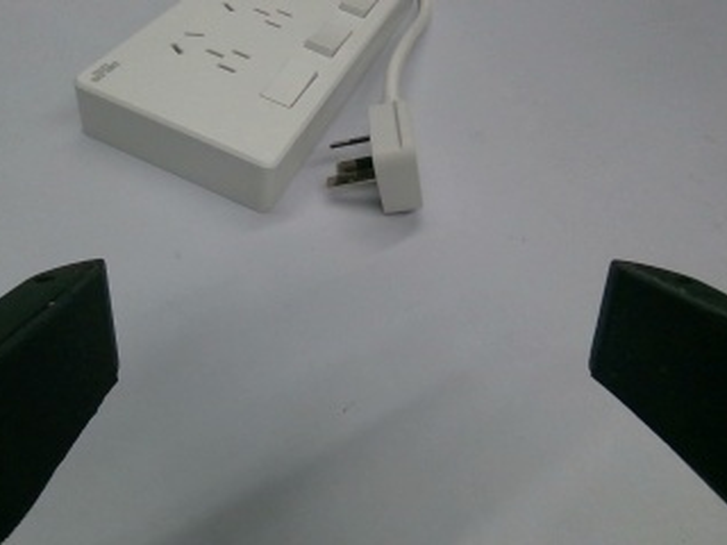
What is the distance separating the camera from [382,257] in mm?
190

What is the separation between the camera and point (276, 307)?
16.7cm

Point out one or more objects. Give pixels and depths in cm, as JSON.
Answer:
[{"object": "power strip", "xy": [237, 78], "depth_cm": 19.7}]

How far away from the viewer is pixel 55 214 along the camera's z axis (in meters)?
0.167

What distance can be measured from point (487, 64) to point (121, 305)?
24.0 centimetres

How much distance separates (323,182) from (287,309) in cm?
6.5

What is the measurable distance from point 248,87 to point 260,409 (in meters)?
0.128

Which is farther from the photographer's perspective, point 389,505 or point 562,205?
point 562,205

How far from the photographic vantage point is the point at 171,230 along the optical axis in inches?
6.88

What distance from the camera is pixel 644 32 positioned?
0.370 meters

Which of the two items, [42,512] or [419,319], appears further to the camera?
[419,319]

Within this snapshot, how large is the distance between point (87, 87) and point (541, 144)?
0.210 meters

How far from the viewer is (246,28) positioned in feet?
0.721

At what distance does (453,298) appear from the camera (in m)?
0.187

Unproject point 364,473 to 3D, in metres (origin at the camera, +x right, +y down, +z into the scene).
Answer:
(0.000, 0.058, 0.143)

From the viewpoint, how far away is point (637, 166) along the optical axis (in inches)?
10.53

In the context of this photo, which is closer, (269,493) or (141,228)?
(269,493)

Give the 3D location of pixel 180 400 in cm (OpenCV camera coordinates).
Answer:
(-5.4, 3.8, 14.1)
